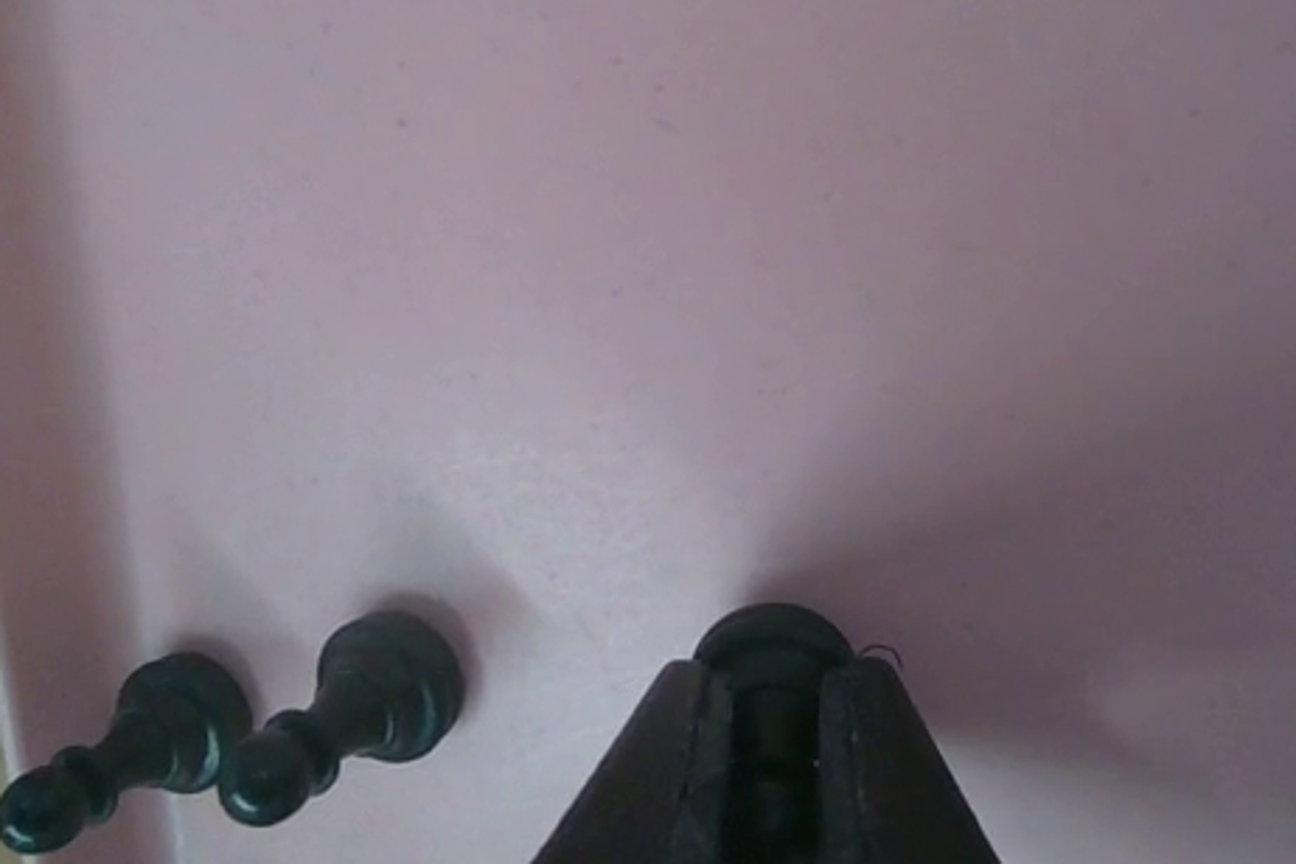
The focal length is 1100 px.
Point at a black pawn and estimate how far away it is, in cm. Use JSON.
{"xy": [391, 677], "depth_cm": 10.9}
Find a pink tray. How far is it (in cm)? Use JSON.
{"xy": [753, 166], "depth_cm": 9.5}
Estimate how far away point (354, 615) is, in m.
0.117
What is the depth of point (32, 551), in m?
0.120
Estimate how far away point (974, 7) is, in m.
0.087
